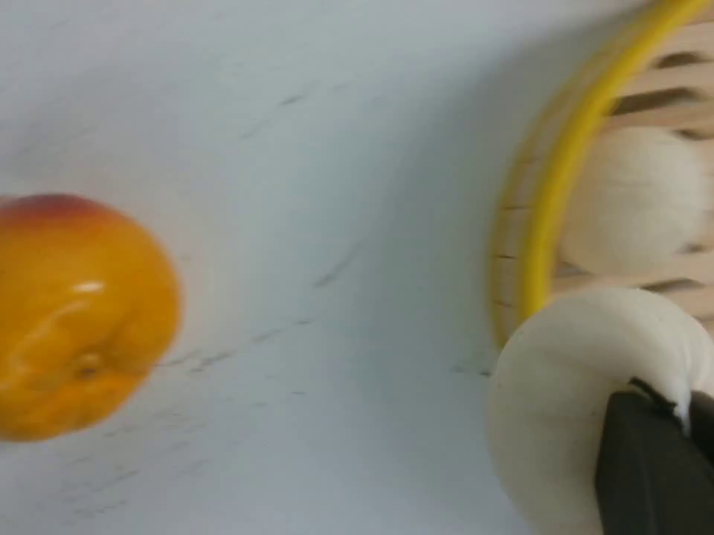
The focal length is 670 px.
How far back from the spot at pixel column 660, row 461 is the spot at pixel column 697, row 60 along the optical axis? I need it in cm.
Answer:
Depth difference is 15.0 centimetres.
How far back from the spot at pixel column 696, row 476 is the spot at pixel column 314, row 417 along the optical axis? I need it in cm.
Answer:
Depth difference is 18.7 centimetres.
Need depth of the spot at pixel column 254, row 461 from the camera. I need it in cm.
Answer:
I'd say 27.6 centimetres.
Depth of the spot at pixel column 281, row 285 from the viewer? I need it in cm.
Answer:
26.9 centimetres or so.
